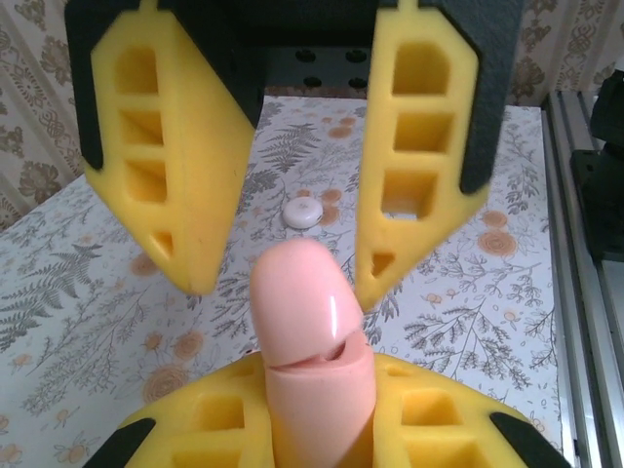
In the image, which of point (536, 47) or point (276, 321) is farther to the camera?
point (536, 47)

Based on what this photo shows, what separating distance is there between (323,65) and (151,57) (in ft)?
0.19

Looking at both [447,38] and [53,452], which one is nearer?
[447,38]

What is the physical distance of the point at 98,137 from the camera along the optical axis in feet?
0.28

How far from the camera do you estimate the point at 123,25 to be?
0.08m

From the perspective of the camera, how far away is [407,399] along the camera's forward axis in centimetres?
6.9

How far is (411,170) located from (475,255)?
0.36 meters

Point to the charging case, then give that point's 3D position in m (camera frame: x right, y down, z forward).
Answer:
(312, 332), at (0.000, 0.017, 0.064)

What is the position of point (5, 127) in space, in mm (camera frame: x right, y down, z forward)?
(-448, -155, 543)

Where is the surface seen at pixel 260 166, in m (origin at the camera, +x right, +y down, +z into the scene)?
(-0.085, -0.106, 0.592)

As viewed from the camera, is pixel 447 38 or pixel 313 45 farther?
pixel 313 45

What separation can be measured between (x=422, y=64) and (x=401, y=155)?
0.062 ft

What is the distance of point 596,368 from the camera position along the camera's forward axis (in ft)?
0.99

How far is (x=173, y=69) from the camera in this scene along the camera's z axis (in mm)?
80

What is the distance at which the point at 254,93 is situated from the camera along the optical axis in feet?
0.43

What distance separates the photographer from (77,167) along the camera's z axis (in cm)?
65.3

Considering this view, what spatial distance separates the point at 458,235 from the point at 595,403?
19.7cm

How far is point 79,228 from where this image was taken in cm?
52.8
